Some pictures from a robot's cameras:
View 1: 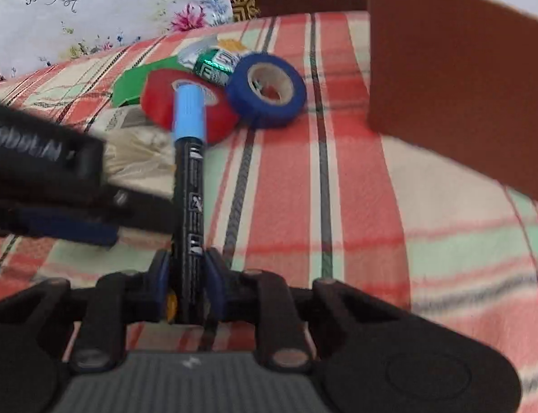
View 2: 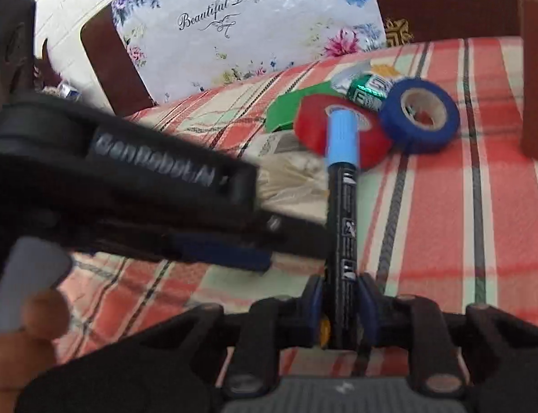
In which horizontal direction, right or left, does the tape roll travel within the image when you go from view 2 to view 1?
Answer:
left
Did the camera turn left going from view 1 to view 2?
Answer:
yes
